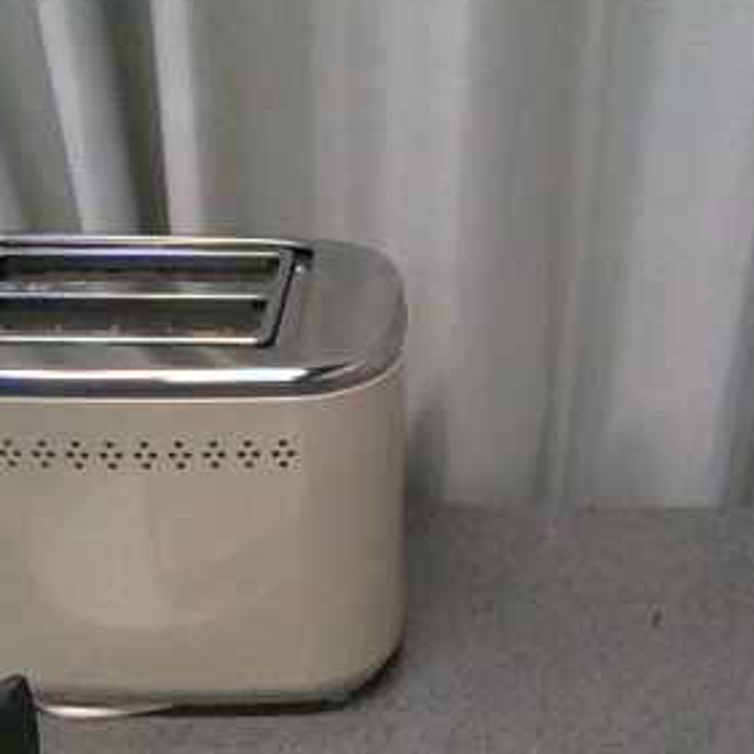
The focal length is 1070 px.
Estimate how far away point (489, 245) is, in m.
0.590
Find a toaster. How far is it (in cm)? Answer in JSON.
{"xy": [111, 484], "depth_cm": 42.4}
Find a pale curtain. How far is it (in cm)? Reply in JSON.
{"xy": [715, 132], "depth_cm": 54.8}
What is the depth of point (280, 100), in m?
0.585
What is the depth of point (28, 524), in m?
0.436
